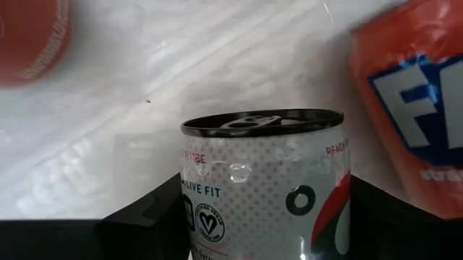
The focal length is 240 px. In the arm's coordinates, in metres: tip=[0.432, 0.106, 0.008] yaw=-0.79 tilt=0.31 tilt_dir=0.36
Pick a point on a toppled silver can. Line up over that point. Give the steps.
Toppled silver can: at (264, 180)
Going straight down, the gripper lands at: (255, 172)
Offset right in the image ≈ -0.009 m (as if seen from straight overhead; perspective puts the point's pixel right of the landing spot)
Offset up in the image ≈ 0.010 m (as if seen from straight overhead; perspective puts the point's pixel below the landing spot)
Image right, in the arm's axes = (cos(yaw), sin(yaw)) = (cos(-0.79), sin(-0.79)) = (0.704, -0.710)
Image up, in the arm's axes = (-sin(yaw), cos(yaw)) = (0.710, 0.704)
Move = offset right × image right + offset up × image up = -0.009 × (0.704, -0.710) + 0.010 × (0.710, 0.704) = (0.001, 0.013) m
New position = tip + move = (0.432, 0.106) + (0.001, 0.013) = (0.433, 0.119) m
Distance to move = √(0.001² + 0.013²) = 0.013 m
Already lined up (within 0.02 m)? 0.013 < 0.02, so yes
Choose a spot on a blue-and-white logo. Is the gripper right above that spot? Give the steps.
Blue-and-white logo: at (409, 108)
Going straight down, the gripper lands at: (255, 172)
Offset right in the image ≈ 0.045 m
Offset up in the image ≈ 0.028 m
Image right, in the arm's axes = (cos(yaw), sin(yaw)) = (cos(-0.79), sin(-0.79)) = (0.704, -0.710)
Image up, in the arm's axes = (-sin(yaw), cos(yaw)) = (0.710, 0.704)
Move = offset right × image right + offset up × image up = 0.045 × (0.704, -0.710) + 0.028 × (0.710, 0.704) = (0.052, -0.012) m
New position = tip + move = (0.432, 0.106) + (0.052, -0.012) = (0.484, 0.094) m
Distance to move = √(0.052² + (-0.012)²) = 0.053 m
Lined up (within 0.02 m)? 0.053 ≥ 0.02, so no
